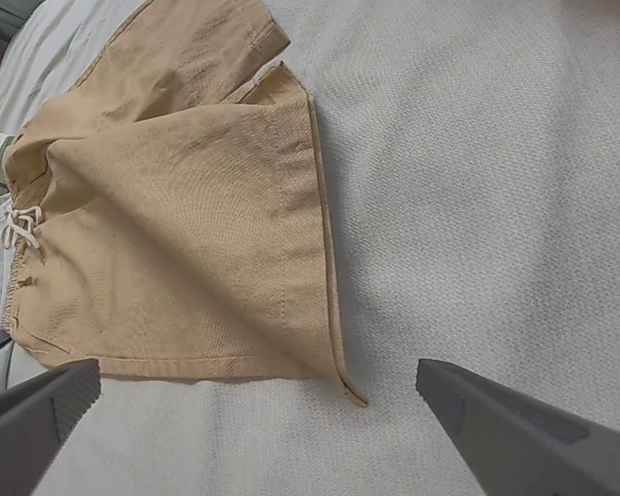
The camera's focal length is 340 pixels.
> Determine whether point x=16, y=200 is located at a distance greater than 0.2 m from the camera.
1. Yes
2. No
1
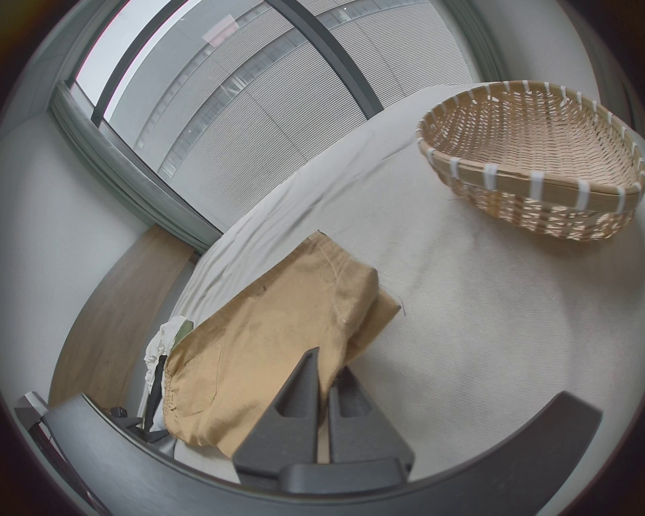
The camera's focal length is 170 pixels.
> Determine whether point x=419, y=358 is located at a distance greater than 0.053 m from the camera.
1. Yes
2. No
1
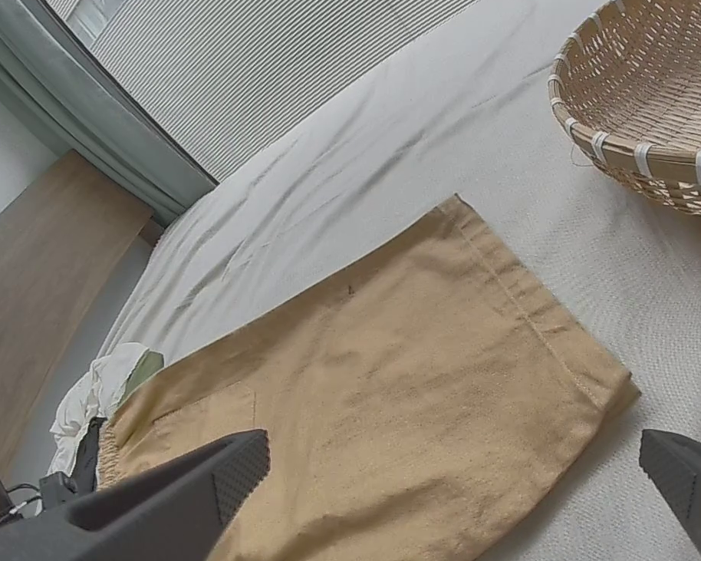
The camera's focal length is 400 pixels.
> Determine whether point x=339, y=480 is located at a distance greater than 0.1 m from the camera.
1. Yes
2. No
1
